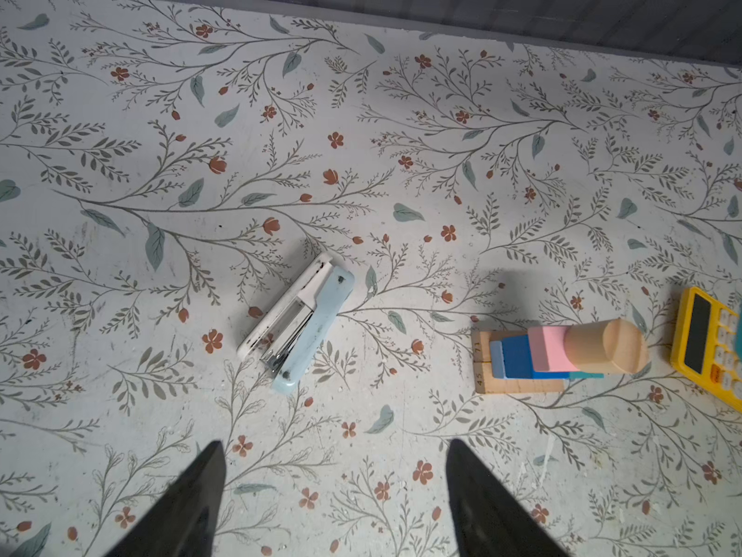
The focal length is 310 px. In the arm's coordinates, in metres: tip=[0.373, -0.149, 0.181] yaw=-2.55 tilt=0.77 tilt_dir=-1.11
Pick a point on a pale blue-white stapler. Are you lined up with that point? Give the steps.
Pale blue-white stapler: pixel (289, 332)
Going straight down, the gripper lands at: (305, 411)
Error right in the image ≈ -0.014 m
Error up in the image ≈ 0.055 m
Image right, in the arm's axes = (cos(yaw), sin(yaw)) = (cos(-2.55), sin(-2.55)) = (-0.830, -0.558)
Image up, in the arm's axes = (-sin(yaw), cos(yaw)) = (0.558, -0.830)
Move = error right * image right + error up * image up = -0.014 * (-0.830, -0.558) + 0.055 * (0.558, -0.830) = (0.042, -0.038) m
Target = tip + move = (0.373, -0.149) + (0.042, -0.038) = (0.415, -0.187) m
Length of the move = sqrt(0.042^2 + (-0.038)^2) = 0.057 m
Lined up (within 0.02 m)? 0.057 >= 0.02, so no
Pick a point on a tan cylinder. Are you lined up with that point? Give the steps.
Tan cylinder: pixel (606, 347)
Going straight down, the gripper lands at: (305, 411)
Error right in the image ≈ 0.174 m
Error up in the image ≈ 0.038 m
Image right, in the arm's axes = (cos(yaw), sin(yaw)) = (cos(-2.55), sin(-2.55)) = (-0.830, -0.558)
Image up, in the arm's axes = (-sin(yaw), cos(yaw)) = (0.558, -0.830)
Move = error right * image right + error up * image up = 0.174 * (-0.830, -0.558) + 0.038 * (0.558, -0.830) = (-0.123, -0.129) m
Target = tip + move = (0.373, -0.149) + (-0.123, -0.129) = (0.250, -0.278) m
Length of the move = sqrt((-0.123)^2 + (-0.129)^2) = 0.178 m
Lined up (within 0.02 m)? 0.178 >= 0.02, so no
